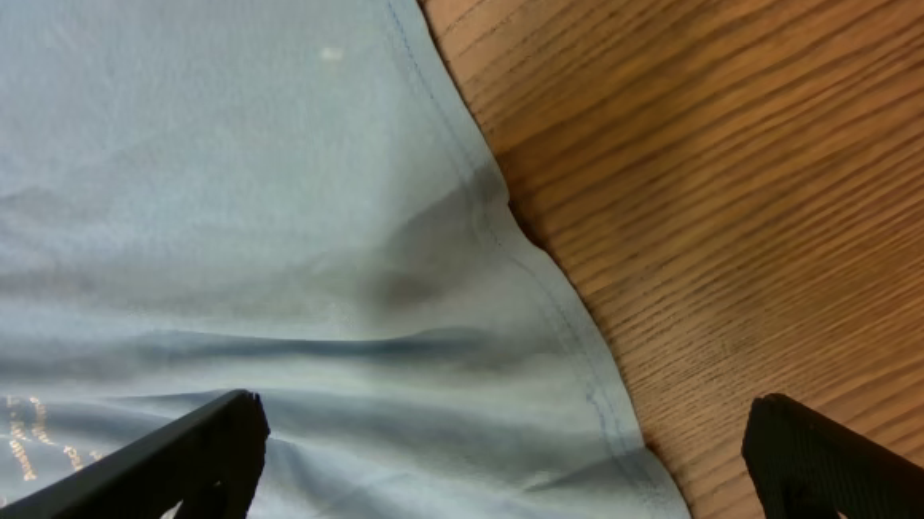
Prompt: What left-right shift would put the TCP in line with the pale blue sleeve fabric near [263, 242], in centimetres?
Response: Left by 9.7 centimetres.

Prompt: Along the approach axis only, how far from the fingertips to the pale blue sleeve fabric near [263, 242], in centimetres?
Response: 11.1 centimetres.

